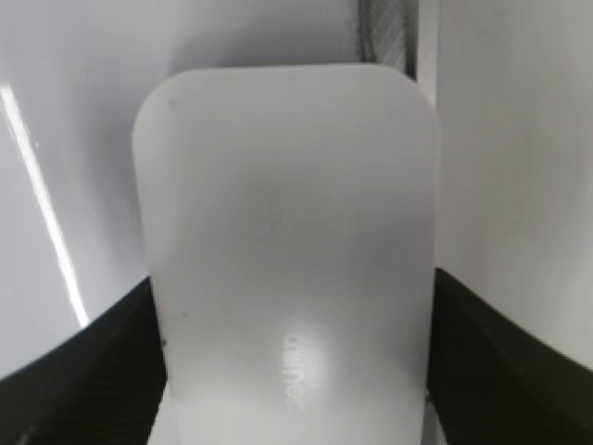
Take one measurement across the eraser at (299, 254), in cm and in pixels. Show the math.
Real span ≈ 5.9 cm
Opposite edges: (147, 254), (433, 254)
Span in the image = 433 - 147 = 286 px
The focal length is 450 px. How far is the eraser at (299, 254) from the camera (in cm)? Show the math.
Distance = focal length × real span / span in the image = 450 × 5.9 / 286 = 9.3 cm
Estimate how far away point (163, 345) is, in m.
0.105
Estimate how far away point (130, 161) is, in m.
0.135
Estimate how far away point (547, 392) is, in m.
0.068
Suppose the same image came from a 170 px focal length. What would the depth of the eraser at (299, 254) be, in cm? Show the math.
Distance = focal length × real span / span in the image = 170 × 5.9 / 286 = 3.5 cm
